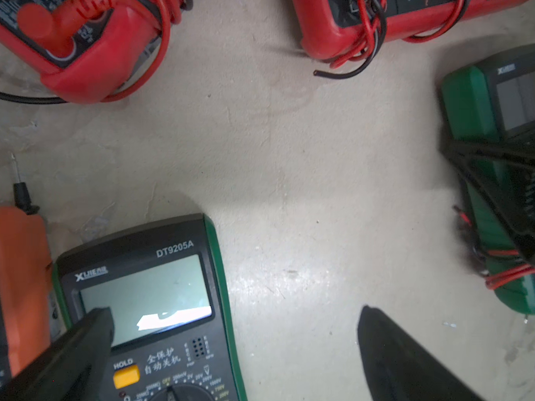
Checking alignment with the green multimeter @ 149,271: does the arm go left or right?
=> Left.
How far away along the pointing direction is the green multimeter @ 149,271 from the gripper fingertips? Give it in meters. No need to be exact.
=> 0.04 meters.
